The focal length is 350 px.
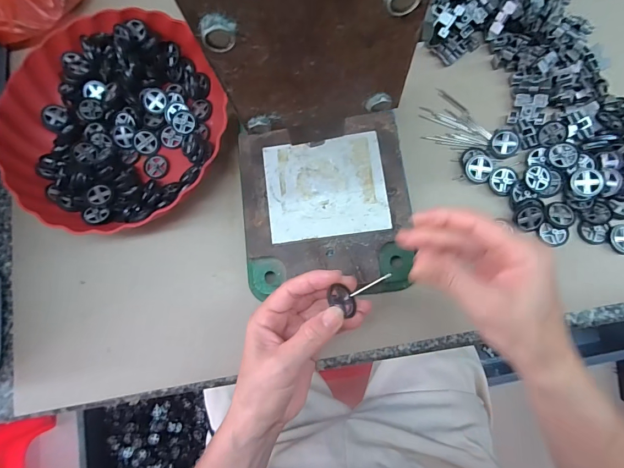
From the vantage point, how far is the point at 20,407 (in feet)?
1.146

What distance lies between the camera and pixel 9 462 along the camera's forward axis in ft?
2.951

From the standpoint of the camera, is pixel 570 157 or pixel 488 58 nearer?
pixel 570 157

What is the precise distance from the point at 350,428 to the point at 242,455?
198 millimetres

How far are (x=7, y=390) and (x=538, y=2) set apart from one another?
0.673m

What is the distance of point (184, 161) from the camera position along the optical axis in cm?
38.6

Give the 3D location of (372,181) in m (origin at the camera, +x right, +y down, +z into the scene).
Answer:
(0.054, -0.047, 0.315)

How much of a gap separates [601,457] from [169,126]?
0.477 m

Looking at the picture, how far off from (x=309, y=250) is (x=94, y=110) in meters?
0.294

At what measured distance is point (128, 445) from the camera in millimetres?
931

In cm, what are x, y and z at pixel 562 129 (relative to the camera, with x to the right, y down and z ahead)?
(24.5, -10.2, 34.8)

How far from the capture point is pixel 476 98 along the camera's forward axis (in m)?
0.380

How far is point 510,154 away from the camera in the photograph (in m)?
0.355

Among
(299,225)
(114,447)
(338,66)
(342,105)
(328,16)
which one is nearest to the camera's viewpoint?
(328,16)

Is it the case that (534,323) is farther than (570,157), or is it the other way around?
(570,157)

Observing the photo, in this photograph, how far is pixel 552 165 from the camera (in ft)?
1.131

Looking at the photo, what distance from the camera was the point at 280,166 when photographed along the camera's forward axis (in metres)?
0.325

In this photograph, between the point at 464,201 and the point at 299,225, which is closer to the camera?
the point at 299,225

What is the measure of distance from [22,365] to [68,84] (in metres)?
0.311

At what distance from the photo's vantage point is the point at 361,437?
1.385 feet

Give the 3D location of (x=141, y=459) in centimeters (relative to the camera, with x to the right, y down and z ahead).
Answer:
(-45.6, 60.4, 91.9)

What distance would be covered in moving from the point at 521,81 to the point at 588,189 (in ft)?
0.419

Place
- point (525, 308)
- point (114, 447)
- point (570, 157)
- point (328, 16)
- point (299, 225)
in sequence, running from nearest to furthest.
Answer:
point (328, 16)
point (525, 308)
point (299, 225)
point (570, 157)
point (114, 447)
